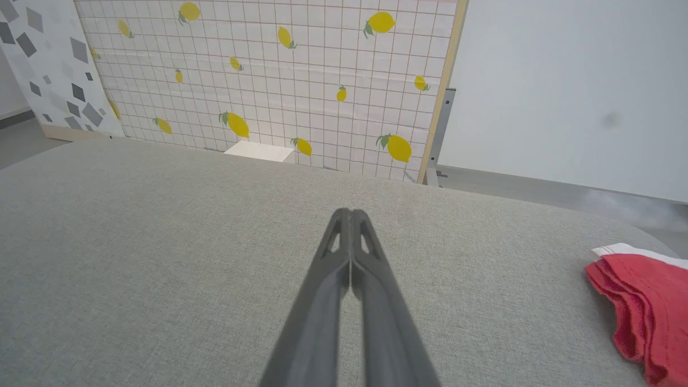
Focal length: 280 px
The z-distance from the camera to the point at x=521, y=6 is 79.6 cm.
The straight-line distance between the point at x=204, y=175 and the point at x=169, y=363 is 28.0 cm.
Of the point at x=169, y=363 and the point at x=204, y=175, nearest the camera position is the point at x=169, y=363.
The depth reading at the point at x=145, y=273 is 26.8 cm.
